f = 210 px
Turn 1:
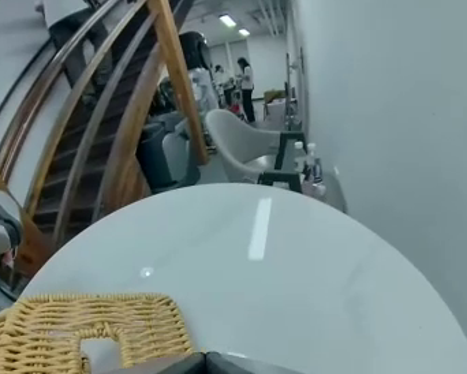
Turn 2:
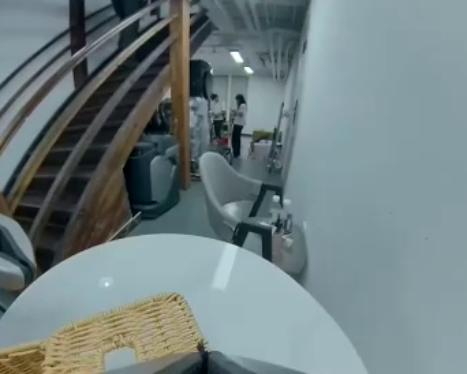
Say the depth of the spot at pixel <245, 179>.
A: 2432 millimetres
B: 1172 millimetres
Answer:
B
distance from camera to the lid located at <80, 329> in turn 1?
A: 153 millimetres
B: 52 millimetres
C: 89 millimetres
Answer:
C
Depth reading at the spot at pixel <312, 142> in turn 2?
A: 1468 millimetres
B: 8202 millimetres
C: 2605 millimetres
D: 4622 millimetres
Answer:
A
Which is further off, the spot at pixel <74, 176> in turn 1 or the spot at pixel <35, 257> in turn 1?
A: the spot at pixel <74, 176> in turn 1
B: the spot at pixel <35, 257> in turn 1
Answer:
A
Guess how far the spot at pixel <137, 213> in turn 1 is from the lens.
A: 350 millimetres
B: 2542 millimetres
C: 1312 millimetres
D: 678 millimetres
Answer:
A
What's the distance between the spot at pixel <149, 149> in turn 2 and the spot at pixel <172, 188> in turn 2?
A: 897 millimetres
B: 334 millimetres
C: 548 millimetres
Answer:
C
